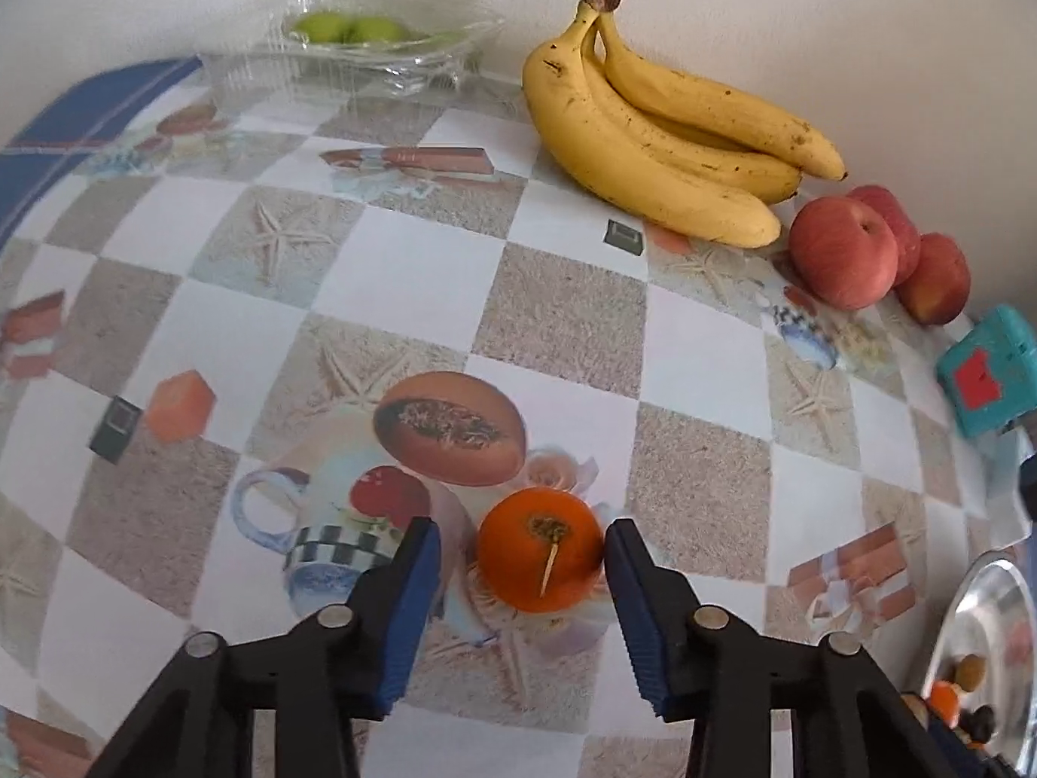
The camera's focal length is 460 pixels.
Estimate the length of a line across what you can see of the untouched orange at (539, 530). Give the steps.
Real span ≈ 3.6 cm
Edge pixels: (539, 486), (539, 614)
Span in the image = 614 − 486 = 128 px
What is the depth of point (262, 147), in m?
0.20
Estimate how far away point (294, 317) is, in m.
0.16
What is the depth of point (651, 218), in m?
0.22
